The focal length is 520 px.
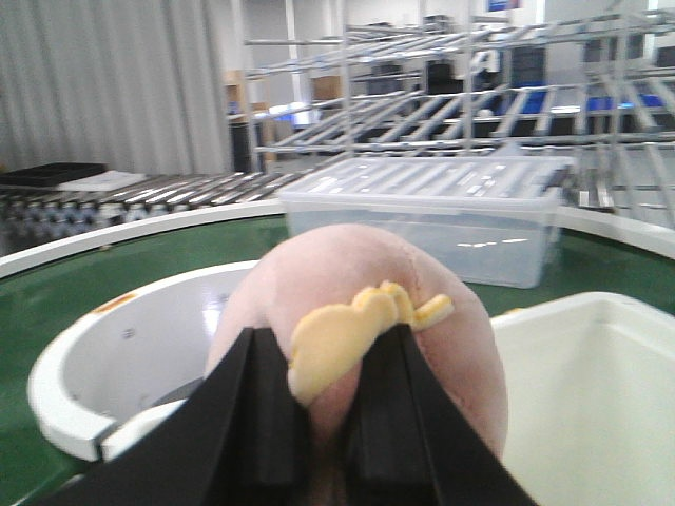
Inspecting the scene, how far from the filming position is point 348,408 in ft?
0.332

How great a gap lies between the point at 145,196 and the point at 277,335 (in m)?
2.246

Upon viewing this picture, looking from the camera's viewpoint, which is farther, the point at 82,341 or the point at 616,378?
the point at 82,341

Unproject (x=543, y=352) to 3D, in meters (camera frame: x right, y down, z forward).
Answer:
(0.176, 0.097, 0.418)

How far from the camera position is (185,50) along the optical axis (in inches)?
101.01

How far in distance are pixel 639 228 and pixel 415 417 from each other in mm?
1179

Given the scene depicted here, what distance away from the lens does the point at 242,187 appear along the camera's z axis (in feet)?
7.317

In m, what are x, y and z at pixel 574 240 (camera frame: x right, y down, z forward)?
(0.551, 0.020, 1.147)

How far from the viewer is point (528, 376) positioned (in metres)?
0.418

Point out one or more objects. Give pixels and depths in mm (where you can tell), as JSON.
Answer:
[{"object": "clear lidded plastic bin", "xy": [434, 217]}, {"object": "crate", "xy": [590, 391], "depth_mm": 432}, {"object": "pink plush toy", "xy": [359, 284], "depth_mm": 120}]

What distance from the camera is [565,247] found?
111.8cm

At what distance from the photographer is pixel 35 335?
3.213ft

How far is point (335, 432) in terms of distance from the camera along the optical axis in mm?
102

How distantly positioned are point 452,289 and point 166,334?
99.9 centimetres

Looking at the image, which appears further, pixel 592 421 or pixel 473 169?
pixel 473 169

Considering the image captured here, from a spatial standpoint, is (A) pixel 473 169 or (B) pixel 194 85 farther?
(B) pixel 194 85

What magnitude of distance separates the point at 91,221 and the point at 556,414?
7.173 ft

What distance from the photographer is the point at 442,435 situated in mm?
84
